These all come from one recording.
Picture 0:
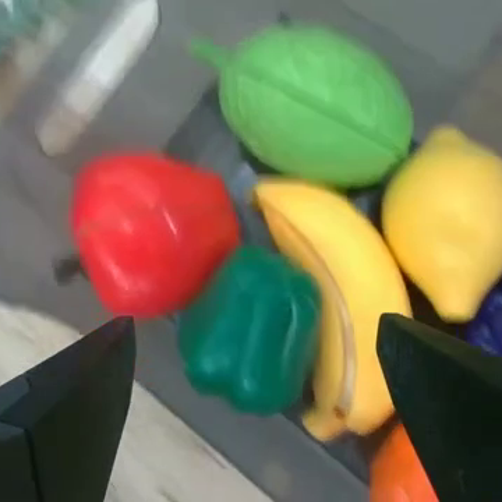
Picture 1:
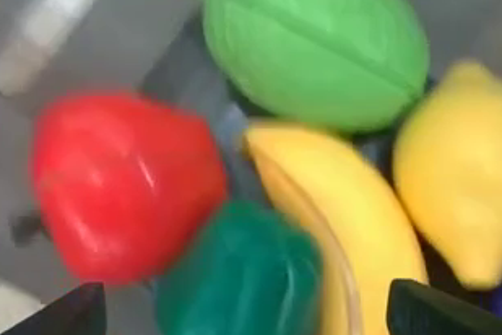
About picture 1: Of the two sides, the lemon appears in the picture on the right.
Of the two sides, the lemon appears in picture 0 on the right.
